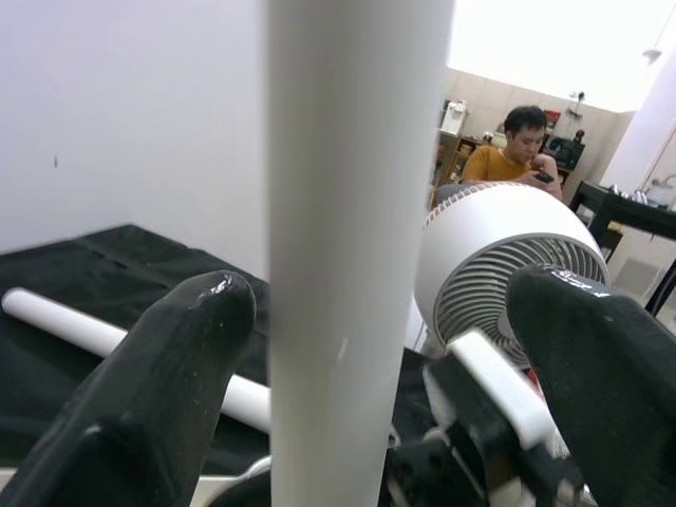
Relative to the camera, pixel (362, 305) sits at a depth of 85 mm.
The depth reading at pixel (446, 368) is 154 mm.
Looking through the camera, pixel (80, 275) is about 570 mm away.
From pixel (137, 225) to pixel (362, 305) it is 650 mm.
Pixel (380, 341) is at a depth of 90 mm.
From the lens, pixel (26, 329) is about 452 mm away.
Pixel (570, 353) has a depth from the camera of 79 mm.
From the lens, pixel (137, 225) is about 650 mm away.
